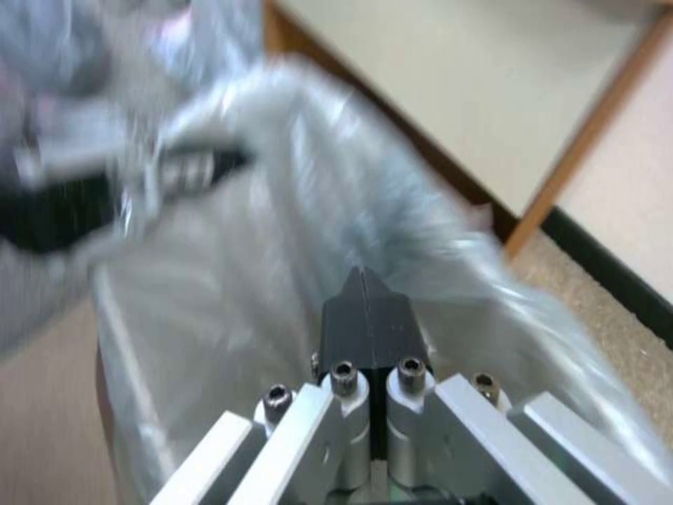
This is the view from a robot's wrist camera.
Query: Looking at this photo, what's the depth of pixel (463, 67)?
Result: 30.3 centimetres or so.
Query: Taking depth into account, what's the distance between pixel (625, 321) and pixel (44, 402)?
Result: Roughly 94.1 centimetres in a straight line.
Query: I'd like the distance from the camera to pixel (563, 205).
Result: It's 66.2 centimetres away.
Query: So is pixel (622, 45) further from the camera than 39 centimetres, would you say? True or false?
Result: false
